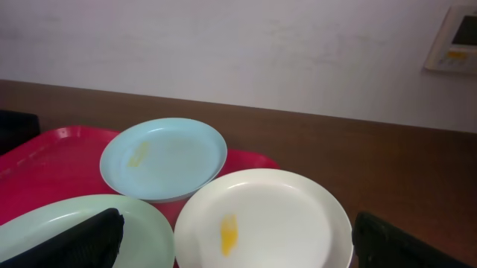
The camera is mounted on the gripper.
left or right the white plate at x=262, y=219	Right.
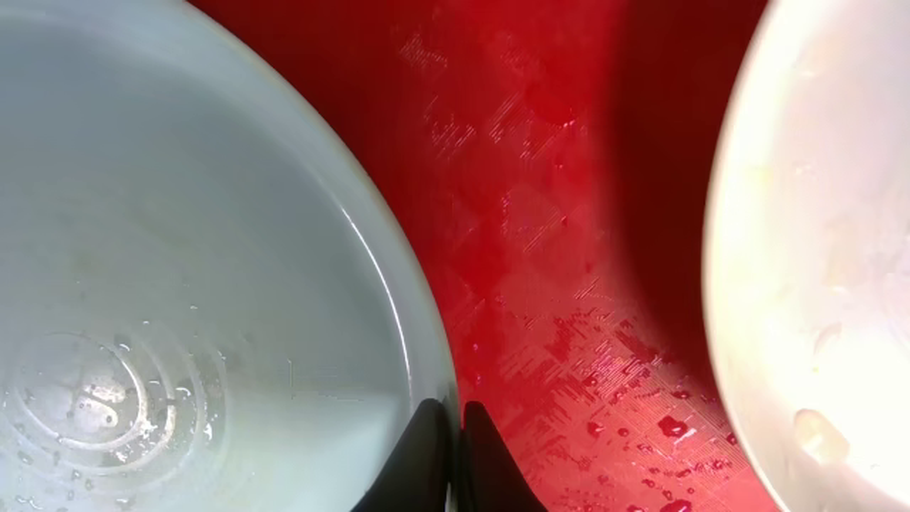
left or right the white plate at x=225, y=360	Left.
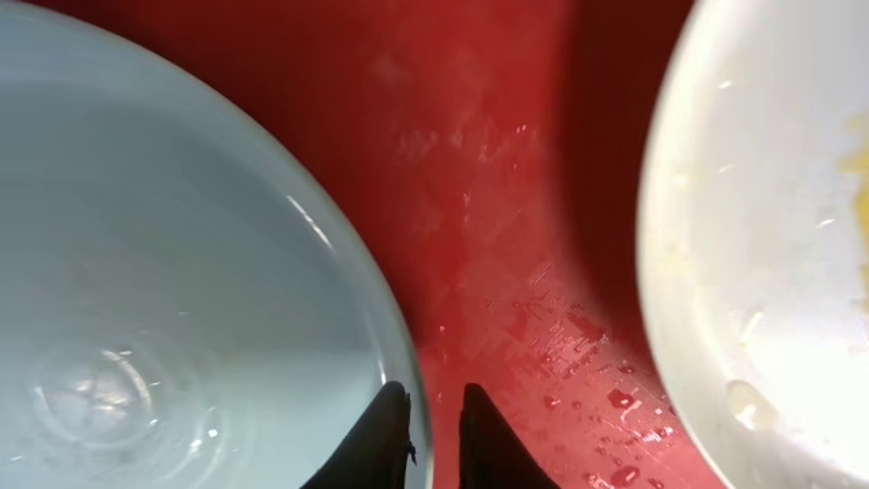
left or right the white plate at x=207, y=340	Left.
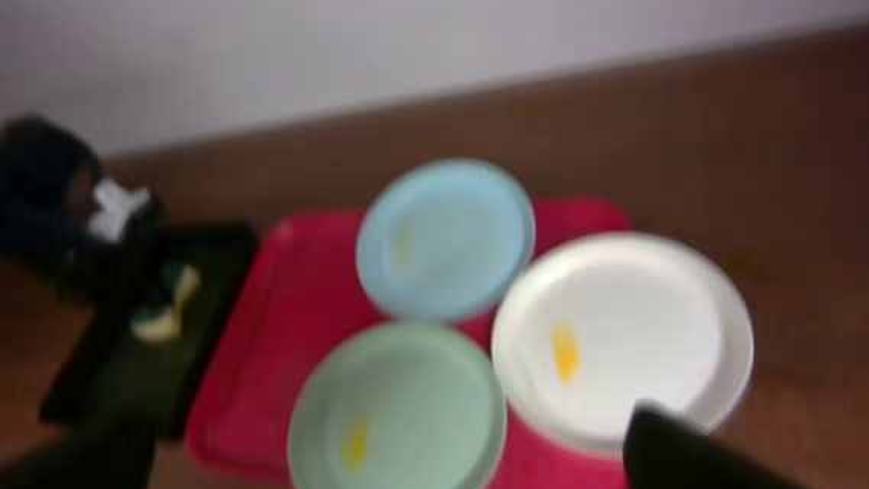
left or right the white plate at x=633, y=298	Right.
